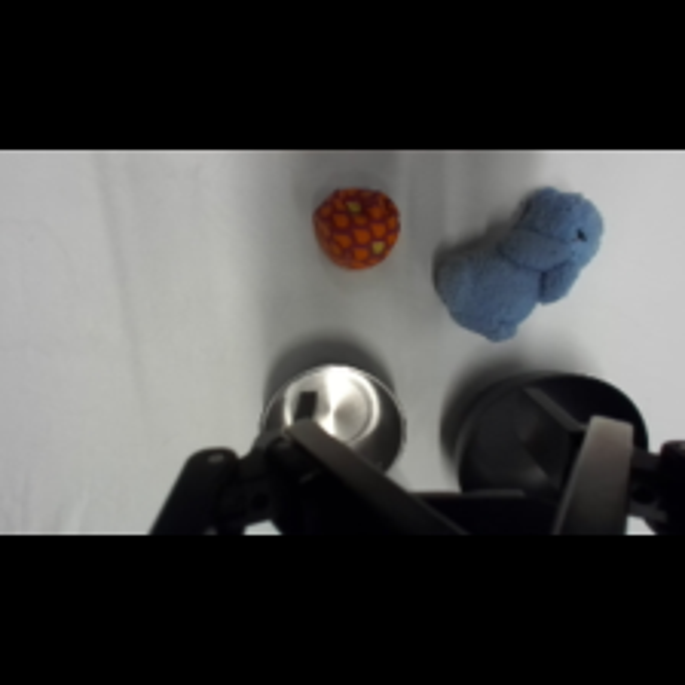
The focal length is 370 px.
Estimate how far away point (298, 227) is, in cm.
33.7
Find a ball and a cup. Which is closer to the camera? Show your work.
Ball: pixel (359, 227), depth ≈ 28.8 cm
Cup: pixel (334, 408), depth ≈ 37.7 cm
Depths: 28.8 < 37.7
Answer: ball
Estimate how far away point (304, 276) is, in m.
0.347
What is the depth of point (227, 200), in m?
0.329
